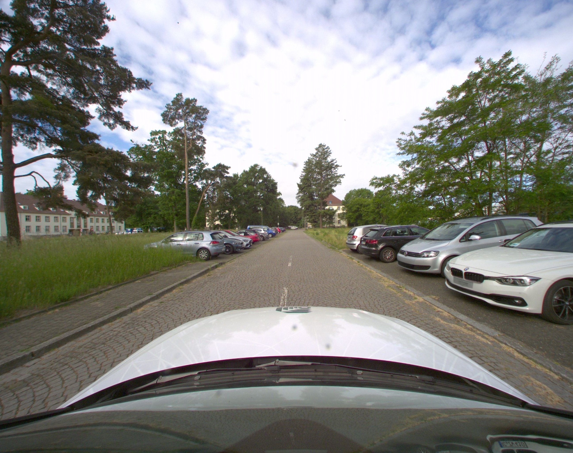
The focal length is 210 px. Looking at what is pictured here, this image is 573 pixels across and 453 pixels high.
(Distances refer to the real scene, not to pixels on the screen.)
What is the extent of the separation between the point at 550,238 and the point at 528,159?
1180 cm

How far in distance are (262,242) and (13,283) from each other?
18.1 metres

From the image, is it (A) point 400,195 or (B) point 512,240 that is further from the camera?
(A) point 400,195

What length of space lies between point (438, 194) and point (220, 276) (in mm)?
13808

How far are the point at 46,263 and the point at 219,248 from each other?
245 inches

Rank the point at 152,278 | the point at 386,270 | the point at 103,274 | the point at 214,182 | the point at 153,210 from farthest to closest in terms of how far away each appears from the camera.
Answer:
1. the point at 153,210
2. the point at 214,182
3. the point at 386,270
4. the point at 152,278
5. the point at 103,274

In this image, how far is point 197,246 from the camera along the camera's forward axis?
10.6 metres

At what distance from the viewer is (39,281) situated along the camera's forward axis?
4.67m

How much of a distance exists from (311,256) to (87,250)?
853 centimetres

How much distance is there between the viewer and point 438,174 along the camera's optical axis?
12872 mm

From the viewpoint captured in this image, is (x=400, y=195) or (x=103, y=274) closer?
(x=103, y=274)

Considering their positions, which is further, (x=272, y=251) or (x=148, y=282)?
(x=272, y=251)

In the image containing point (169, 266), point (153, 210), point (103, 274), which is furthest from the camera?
point (153, 210)

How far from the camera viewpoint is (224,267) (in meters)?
8.97

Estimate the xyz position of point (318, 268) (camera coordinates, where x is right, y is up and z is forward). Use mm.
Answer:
(996, -1530, 7695)

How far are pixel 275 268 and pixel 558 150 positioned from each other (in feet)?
63.9

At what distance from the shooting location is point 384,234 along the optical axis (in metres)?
8.76

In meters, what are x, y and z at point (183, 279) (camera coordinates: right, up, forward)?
(-3.18, -1.58, 6.36)

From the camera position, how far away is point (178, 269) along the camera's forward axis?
7.93m

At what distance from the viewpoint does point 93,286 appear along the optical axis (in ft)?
17.1

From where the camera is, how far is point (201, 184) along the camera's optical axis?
61.9 metres

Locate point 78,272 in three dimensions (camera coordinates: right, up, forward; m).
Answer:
(-5.36, -1.18, 5.41)

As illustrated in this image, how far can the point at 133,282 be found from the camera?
19.9ft
